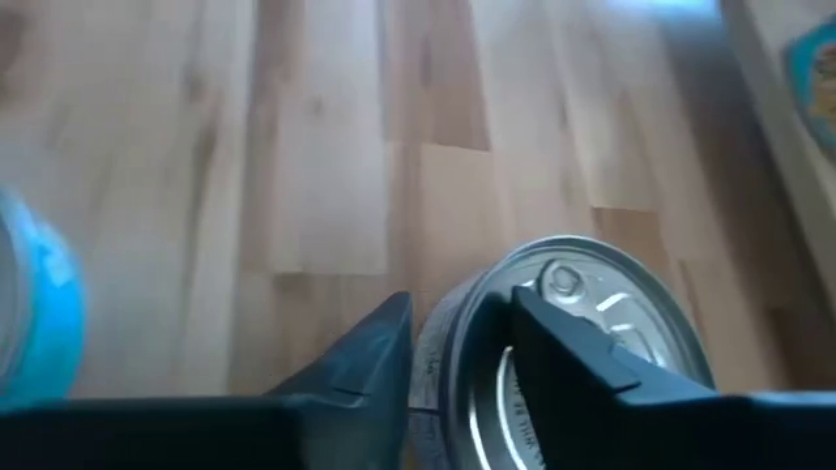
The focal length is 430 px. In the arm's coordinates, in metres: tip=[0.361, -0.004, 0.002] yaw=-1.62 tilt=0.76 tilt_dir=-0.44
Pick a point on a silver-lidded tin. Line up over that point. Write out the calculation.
Silver-lidded tin: at (472, 431)
Going straight down, the gripper lands at: (467, 308)
Error right in the picture: about -0.007 m
Error up in the picture: about -0.027 m
Picture right, in the arm's axes = (cos(yaw), sin(yaw)) = (cos(-1.62), sin(-1.62)) = (-0.049, -0.999)
Picture up, in the arm's axes = (-sin(yaw), cos(yaw)) = (0.999, -0.049)
Move = error right * picture right + error up * picture up = -0.007 * (-0.049, -0.999) + (-0.027) * (0.999, -0.049) = (-0.027, 0.008) m
Goal = tip + move = (0.361, -0.004) + (-0.027, 0.008) = (0.334, 0.004) m
Distance to move = sqrt((-0.027)^2 + 0.008^2) = 0.028 m
Lined up before the move (within 0.02 m)? 0.028 >= 0.02, so no
